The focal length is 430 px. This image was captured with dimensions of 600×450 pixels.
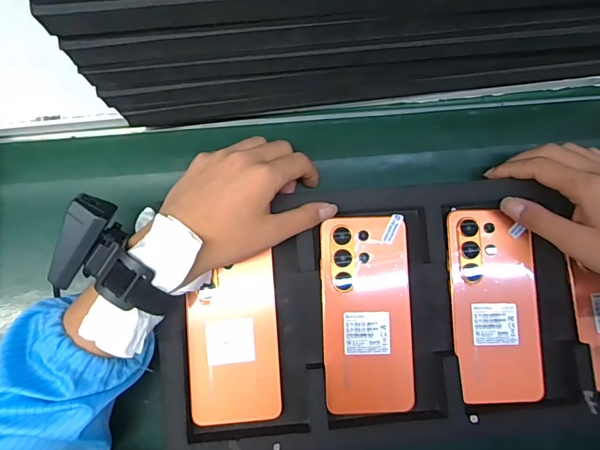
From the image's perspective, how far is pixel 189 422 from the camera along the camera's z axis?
357 millimetres

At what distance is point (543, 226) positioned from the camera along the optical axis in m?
0.355

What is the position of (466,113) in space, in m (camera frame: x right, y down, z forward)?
(0.165, -0.111, 0.425)

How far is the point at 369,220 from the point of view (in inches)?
15.25

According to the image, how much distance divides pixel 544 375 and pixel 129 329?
1.148 feet

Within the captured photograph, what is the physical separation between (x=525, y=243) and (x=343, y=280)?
0.169 meters

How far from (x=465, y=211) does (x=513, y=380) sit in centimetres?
15.4

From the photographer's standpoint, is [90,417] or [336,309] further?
[336,309]

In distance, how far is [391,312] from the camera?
1.236 ft

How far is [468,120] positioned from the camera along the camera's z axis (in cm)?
42.3

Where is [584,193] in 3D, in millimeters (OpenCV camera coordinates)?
(222, -25, 335)

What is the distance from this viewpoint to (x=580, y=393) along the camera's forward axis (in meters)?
0.367

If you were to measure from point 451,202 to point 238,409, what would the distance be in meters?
0.260

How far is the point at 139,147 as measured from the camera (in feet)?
1.322

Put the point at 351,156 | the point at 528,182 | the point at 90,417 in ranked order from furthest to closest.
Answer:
the point at 351,156, the point at 528,182, the point at 90,417

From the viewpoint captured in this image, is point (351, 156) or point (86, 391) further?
point (351, 156)

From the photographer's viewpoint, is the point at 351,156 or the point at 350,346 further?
the point at 351,156

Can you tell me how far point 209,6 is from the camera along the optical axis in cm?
25.4

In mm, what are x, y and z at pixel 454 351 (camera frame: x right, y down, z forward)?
(137, 112, 378)

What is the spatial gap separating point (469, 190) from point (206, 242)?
235mm

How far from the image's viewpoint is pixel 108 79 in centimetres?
31.6

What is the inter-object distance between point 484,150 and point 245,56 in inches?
9.98

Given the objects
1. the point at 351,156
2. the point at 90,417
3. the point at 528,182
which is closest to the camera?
the point at 90,417
